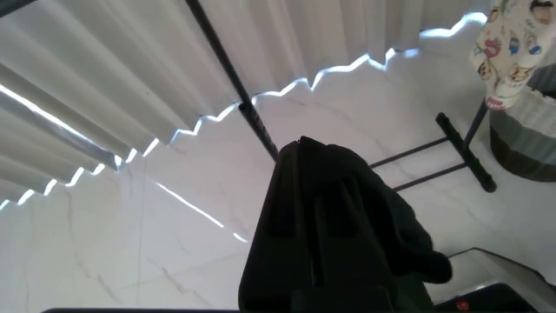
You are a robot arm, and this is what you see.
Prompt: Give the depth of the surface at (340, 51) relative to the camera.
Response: 1.51 m

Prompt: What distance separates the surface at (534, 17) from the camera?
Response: 0.55 m

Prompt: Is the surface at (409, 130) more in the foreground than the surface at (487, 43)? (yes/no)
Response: No

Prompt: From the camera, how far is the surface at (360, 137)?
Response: 1.38 m

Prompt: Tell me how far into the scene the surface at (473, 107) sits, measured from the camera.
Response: 1.28 m

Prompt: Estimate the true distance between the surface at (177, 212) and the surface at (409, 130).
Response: 1.22 m

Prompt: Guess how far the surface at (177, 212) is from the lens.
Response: 1.47 m

